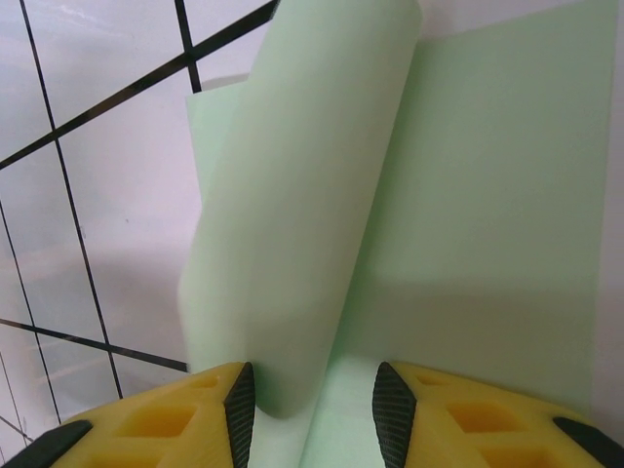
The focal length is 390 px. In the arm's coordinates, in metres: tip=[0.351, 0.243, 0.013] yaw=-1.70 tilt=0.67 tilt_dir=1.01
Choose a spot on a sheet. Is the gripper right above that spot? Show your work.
Sheet: at (487, 195)
Going straight down, the gripper lands at: (335, 368)
Error right in the picture ≈ 0.034 m
Error up in the picture ≈ 0.045 m
Picture right, in the arm's axes = (cos(yaw), sin(yaw)) = (cos(-1.70), sin(-1.70)) = (-0.129, -0.992)
Picture up, in the arm's axes = (-sin(yaw), cos(yaw)) = (0.992, -0.129)
Move = error right × picture right + error up × picture up = 0.034 × (-0.129, -0.992) + 0.045 × (0.992, -0.129) = (0.040, -0.040) m
New position = tip + move = (0.351, 0.243) + (0.040, -0.040) = (0.391, 0.203) m
Distance to move = √(0.040² + (-0.040)²) = 0.057 m
Lined up (within 0.02 m)? 0.057 ≥ 0.02, so no
